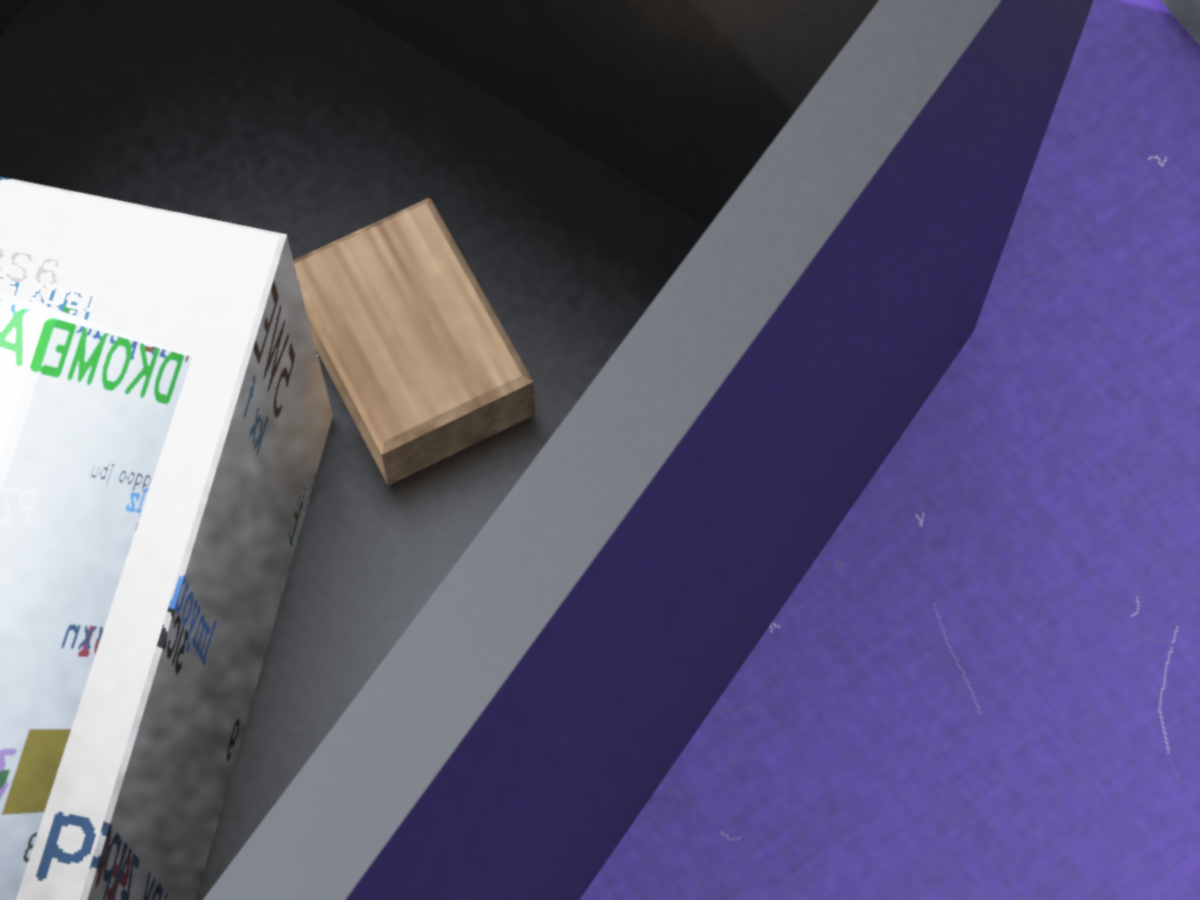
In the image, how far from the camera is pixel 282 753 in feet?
1.361

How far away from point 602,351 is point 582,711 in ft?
0.497

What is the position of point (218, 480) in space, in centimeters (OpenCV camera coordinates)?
(-5.7, 0.5, 35.8)

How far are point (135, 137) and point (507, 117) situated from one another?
7.1 cm

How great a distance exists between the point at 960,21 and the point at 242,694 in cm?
19.0

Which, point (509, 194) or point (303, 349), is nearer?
point (303, 349)

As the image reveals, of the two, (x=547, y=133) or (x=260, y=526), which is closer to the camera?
(x=260, y=526)

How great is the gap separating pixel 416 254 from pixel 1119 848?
0.161 m

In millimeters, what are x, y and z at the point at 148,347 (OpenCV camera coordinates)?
(-50, -11, 264)

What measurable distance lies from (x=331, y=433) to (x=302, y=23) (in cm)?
8.7

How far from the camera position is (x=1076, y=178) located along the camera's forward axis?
1.510 ft

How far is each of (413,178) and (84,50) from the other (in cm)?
7.0

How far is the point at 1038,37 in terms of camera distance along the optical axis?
317 mm

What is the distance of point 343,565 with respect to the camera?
0.427 meters

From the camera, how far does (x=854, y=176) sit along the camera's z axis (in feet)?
0.881

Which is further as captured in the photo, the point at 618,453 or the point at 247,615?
the point at 247,615

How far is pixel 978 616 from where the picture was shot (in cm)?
42.8

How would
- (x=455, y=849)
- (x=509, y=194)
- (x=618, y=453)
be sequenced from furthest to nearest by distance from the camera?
(x=509, y=194) → (x=455, y=849) → (x=618, y=453)

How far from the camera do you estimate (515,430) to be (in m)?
0.437

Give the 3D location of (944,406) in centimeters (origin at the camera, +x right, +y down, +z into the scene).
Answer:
(6.4, -0.8, 44.3)

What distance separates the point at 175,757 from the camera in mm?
368

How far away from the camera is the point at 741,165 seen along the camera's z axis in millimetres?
423

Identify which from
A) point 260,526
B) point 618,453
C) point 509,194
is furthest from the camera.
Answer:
point 509,194
